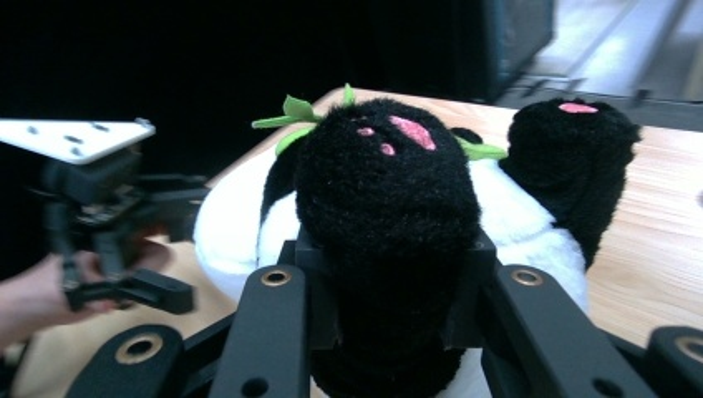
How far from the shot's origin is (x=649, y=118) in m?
1.247

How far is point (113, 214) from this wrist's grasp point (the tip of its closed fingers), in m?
0.218

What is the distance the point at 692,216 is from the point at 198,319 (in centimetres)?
43.5

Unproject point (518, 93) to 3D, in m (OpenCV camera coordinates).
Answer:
(0.739, -0.467, 1.572)

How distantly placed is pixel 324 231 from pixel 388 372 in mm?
40

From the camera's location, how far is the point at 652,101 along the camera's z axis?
1.296 metres

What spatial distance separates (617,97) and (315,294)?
1.715 metres

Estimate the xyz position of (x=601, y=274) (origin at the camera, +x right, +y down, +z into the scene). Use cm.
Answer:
(18.4, 5.5, 26.2)

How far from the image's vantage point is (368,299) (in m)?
0.075

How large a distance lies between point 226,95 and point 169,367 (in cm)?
83.8

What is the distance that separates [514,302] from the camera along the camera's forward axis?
6.4 cm

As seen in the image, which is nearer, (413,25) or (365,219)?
(365,219)

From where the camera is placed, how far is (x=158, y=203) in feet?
0.906

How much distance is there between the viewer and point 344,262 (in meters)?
0.074

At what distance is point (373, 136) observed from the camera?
0.254ft

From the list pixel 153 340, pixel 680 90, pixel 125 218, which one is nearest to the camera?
pixel 153 340

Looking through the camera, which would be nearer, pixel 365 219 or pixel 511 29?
pixel 365 219

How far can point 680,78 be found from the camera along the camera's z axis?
4.343 ft

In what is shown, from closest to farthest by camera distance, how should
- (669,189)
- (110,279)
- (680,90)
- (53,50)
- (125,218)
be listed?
(110,279), (125,218), (669,189), (53,50), (680,90)

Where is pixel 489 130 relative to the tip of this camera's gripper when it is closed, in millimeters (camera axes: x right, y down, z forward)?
(159, -92, 319)

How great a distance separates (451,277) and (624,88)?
174.2 centimetres

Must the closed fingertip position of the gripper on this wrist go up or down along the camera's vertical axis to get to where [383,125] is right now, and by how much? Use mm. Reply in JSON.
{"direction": "up", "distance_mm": 25}

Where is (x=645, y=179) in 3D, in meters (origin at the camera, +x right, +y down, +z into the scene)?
(0.257, -0.017, 0.309)

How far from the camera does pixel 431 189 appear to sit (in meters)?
0.072

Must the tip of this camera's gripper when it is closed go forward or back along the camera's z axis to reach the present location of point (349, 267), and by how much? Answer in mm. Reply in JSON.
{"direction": "back", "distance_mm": 38}

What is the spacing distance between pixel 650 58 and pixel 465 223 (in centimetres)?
193.7

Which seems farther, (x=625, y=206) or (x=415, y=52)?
(x=415, y=52)
